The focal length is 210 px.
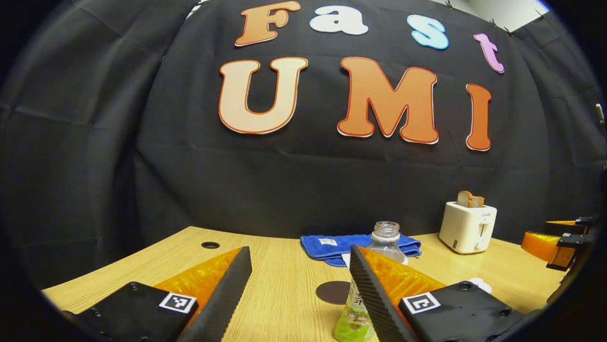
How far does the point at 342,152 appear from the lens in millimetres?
637

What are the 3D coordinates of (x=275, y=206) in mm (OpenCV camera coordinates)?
(-89, 127, 646)

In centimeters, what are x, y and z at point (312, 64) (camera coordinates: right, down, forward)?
(3.3, -41.6, 63.4)

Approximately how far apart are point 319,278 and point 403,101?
0.653 m

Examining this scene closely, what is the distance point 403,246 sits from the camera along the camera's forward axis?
1.751ft

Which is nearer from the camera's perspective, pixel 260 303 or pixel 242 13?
pixel 260 303

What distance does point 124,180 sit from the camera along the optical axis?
59.8cm

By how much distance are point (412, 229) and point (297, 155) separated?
509 millimetres

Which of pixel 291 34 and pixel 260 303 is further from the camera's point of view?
pixel 291 34

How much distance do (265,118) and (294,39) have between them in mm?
385

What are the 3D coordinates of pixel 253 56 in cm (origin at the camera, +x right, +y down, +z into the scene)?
(-18.5, -48.4, 65.3)

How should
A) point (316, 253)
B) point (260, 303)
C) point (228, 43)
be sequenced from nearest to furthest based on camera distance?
1. point (260, 303)
2. point (316, 253)
3. point (228, 43)

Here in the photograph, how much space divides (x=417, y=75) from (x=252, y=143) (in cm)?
65.9

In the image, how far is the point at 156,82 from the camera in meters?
0.646

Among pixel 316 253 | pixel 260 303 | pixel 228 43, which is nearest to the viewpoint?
pixel 260 303

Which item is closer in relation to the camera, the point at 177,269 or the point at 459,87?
the point at 177,269

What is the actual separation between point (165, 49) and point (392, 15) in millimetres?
1068

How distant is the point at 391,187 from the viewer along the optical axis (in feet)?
2.113

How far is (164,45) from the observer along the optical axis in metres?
0.642

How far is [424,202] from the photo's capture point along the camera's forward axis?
0.640m

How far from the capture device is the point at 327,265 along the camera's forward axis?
0.491 m

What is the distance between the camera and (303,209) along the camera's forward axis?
0.647m

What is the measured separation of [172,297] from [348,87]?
712 millimetres
